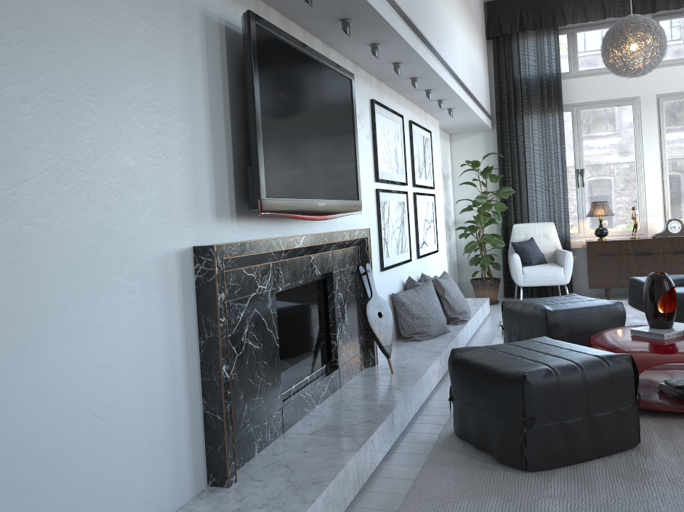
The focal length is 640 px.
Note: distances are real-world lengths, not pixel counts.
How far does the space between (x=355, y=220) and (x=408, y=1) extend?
122 centimetres

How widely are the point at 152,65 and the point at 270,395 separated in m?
1.26

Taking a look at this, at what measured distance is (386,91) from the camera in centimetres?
438

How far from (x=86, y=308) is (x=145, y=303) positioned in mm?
232

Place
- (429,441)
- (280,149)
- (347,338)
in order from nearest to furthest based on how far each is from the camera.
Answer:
1. (280,149)
2. (429,441)
3. (347,338)

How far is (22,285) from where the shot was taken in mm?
1417

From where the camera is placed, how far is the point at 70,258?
61.3 inches

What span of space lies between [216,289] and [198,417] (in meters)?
0.41

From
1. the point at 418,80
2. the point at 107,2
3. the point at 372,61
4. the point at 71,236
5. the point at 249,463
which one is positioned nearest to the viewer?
the point at 71,236

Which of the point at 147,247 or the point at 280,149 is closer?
the point at 147,247

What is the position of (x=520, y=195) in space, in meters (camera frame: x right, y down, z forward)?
(1.97, -0.66, 7.02)

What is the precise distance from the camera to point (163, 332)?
1.90 metres

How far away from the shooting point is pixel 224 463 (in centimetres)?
207

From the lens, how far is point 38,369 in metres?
1.46

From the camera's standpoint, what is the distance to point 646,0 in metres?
6.40

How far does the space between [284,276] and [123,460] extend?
41.8 inches

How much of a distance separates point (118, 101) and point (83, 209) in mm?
334

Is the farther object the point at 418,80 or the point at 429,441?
the point at 418,80

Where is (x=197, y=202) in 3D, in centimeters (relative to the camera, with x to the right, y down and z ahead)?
(-47, -17, 209)

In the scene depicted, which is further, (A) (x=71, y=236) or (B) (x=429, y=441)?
(B) (x=429, y=441)

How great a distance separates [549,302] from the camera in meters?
4.07

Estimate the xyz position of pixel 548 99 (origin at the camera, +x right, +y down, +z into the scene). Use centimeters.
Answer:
(223, -169, 685)

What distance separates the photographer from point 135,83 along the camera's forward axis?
5.91 feet
